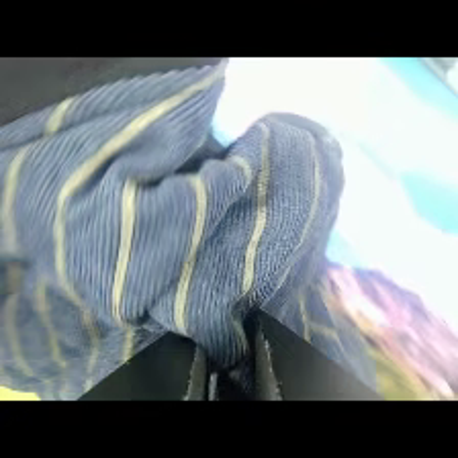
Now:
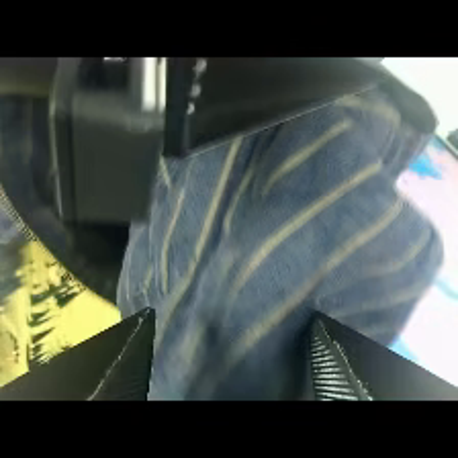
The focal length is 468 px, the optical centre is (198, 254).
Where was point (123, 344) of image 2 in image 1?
on the gripper
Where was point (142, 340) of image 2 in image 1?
on the gripper
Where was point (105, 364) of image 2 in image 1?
on the gripper
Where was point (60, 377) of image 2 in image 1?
on the gripper
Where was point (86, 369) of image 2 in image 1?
on the gripper
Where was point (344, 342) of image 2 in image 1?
on the gripper
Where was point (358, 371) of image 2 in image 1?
on the gripper
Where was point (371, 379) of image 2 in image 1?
on the gripper
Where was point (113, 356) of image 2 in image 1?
on the gripper
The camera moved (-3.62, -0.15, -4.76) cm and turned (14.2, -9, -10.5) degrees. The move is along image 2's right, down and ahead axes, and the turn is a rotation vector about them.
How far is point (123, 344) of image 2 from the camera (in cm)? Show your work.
Same point in image 1: it moves with the camera, so can't triangulate
Estimated depth: about 13.6 cm
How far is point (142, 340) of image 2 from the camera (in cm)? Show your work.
Same point in image 1: it moves with the camera, so can't triangulate
Estimated depth: about 15.6 cm
